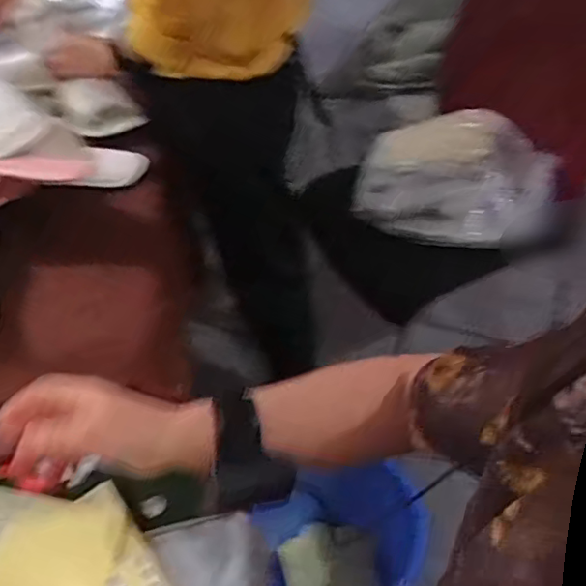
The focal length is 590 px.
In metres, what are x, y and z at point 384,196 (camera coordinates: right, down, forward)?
(0.182, -0.192, 1.169)

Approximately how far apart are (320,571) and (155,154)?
0.824 m

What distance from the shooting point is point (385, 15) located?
237.7 cm

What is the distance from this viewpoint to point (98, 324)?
63.2cm

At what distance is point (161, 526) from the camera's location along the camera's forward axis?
0.563 meters

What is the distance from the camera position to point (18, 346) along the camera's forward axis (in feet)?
2.036

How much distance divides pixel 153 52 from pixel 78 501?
1.819ft

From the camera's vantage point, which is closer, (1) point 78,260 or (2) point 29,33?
(1) point 78,260

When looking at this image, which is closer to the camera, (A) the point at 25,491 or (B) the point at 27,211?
(A) the point at 25,491

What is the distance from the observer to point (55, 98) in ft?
3.035

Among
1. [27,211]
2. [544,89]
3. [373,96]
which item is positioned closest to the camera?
[27,211]

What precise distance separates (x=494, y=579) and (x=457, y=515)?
839mm

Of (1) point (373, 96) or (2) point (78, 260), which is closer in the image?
(2) point (78, 260)

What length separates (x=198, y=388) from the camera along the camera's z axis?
138.5 cm

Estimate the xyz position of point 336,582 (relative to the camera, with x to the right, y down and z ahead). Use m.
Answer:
(0.082, 0.549, 1.111)

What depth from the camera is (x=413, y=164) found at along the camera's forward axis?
1.171 m

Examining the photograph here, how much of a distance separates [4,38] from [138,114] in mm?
364

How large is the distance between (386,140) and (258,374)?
61.6cm

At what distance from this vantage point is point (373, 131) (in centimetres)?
215.6

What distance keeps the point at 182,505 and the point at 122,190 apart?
422 millimetres

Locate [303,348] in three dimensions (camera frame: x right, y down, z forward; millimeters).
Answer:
(24, 129, 1361)

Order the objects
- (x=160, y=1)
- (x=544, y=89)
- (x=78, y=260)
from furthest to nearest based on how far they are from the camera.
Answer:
(x=544, y=89), (x=78, y=260), (x=160, y=1)

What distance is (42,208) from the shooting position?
78.3 cm
